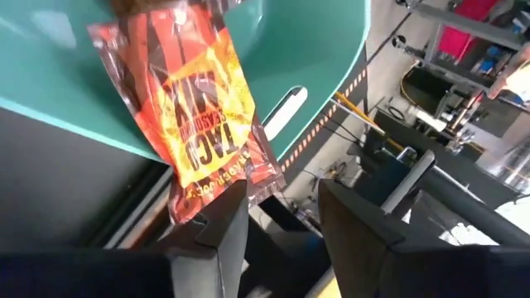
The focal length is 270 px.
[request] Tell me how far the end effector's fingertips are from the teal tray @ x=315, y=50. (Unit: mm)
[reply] 117 millimetres from the fingertips.
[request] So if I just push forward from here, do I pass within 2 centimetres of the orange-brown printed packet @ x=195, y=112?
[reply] no
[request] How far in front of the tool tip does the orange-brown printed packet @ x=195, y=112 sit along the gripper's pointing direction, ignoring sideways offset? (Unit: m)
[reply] 0.047 metres more.
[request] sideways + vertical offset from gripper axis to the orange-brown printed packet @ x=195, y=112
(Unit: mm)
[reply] It's 47 millimetres to the left and 23 millimetres up in the gripper's frame.
